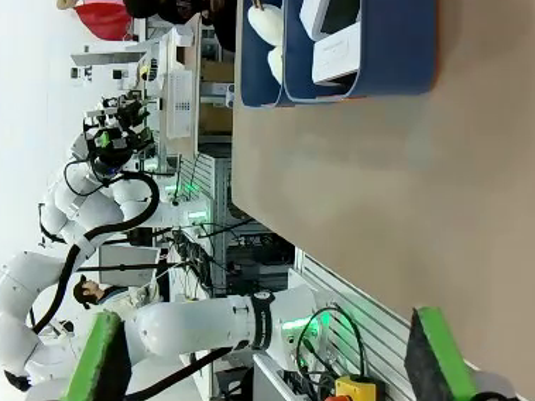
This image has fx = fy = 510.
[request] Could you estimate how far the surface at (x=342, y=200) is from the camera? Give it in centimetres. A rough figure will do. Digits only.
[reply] 69
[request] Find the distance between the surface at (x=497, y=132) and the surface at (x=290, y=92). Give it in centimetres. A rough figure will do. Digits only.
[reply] 28
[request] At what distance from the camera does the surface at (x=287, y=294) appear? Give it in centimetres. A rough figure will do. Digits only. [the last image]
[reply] 115
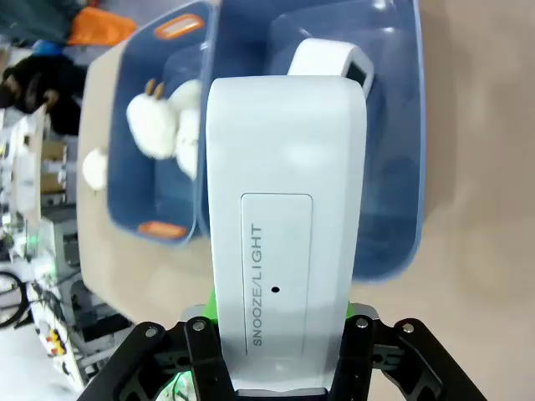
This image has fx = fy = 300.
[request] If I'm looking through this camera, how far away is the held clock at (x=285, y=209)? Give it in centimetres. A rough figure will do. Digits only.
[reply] 8
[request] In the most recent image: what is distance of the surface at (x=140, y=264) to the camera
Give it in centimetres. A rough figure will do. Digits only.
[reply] 52
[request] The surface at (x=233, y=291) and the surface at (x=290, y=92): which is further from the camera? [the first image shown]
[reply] surface at (x=233, y=291)
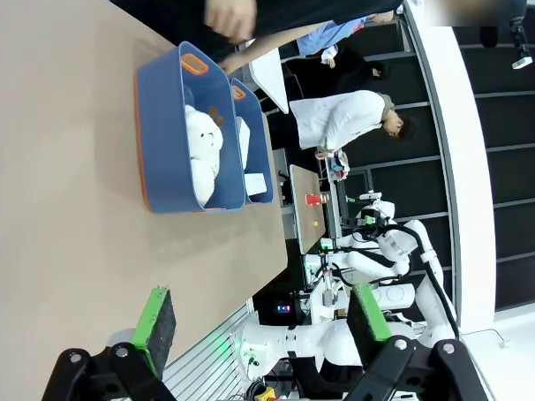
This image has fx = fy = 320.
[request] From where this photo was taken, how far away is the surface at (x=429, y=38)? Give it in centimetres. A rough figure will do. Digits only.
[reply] 397
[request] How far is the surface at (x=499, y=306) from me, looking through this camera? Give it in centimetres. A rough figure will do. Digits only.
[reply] 363
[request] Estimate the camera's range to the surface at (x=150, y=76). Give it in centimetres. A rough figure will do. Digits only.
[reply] 46
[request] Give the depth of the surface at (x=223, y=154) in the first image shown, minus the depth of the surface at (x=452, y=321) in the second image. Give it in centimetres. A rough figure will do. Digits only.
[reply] 203
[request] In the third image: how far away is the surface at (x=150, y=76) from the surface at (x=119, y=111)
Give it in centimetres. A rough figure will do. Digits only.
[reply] 8
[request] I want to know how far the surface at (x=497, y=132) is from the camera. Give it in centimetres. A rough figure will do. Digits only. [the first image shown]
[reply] 41
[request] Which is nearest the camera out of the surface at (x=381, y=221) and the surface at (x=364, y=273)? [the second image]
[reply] surface at (x=364, y=273)
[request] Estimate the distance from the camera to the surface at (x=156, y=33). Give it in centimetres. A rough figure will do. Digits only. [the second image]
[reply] 36
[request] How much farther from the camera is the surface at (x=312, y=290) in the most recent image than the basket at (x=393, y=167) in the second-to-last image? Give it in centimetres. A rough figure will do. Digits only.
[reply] 198
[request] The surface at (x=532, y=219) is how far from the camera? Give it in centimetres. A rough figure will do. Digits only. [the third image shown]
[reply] 345
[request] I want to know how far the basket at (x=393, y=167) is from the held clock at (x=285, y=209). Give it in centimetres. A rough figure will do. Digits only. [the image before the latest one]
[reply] 22
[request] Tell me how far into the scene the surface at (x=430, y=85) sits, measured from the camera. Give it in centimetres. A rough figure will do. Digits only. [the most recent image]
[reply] 411
